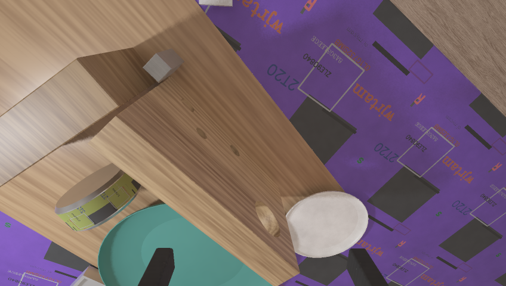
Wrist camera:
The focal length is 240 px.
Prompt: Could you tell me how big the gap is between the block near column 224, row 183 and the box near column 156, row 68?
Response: 5 millimetres.

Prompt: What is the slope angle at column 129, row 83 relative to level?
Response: 90°.

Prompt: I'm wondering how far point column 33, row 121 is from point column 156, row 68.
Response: 100 millimetres.

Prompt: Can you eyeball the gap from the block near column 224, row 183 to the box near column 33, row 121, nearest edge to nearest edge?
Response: 5 millimetres.

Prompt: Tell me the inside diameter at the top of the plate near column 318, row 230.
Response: 132 millimetres.

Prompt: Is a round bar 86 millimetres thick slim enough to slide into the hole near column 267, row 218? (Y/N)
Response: N.

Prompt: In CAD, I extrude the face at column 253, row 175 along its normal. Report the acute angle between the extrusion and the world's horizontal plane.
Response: 0°.

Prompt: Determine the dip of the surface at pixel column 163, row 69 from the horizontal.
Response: 0°.

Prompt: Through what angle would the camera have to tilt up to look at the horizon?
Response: 64°.

